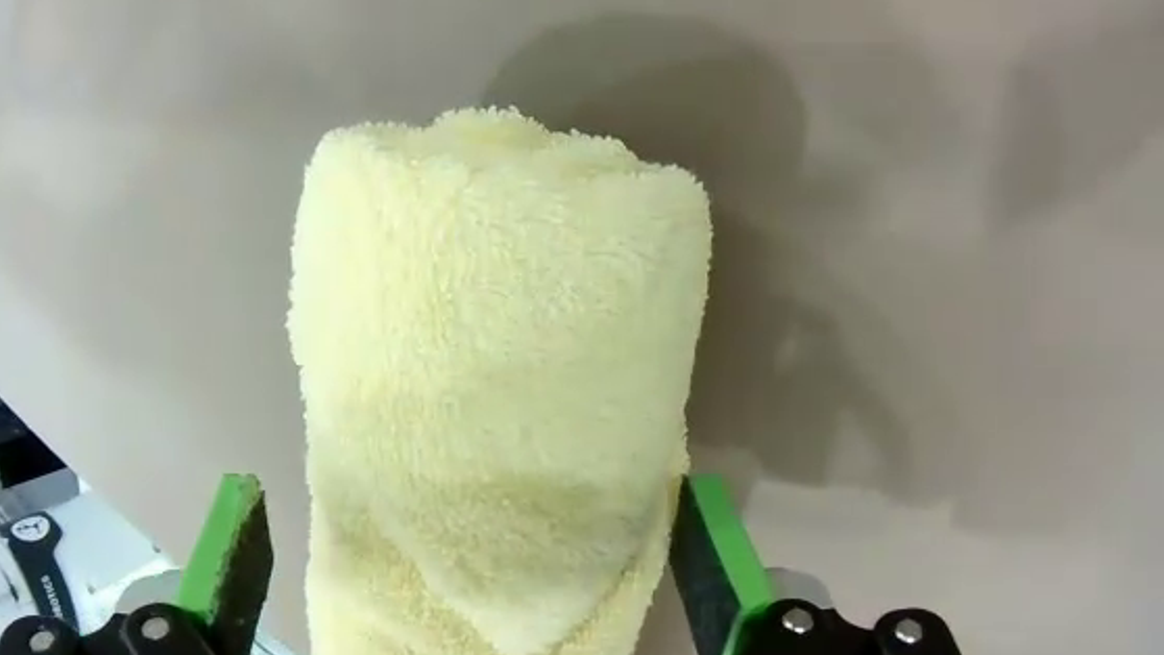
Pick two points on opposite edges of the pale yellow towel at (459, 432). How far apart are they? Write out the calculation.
Real span: about 6.7 cm
Edges: (307, 441), (686, 421)
Apparent span = sqrt((686 - 307)^2 + (441 - 421)^2) = 380 px
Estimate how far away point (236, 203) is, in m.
0.248
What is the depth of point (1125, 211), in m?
0.106
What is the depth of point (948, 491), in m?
0.135
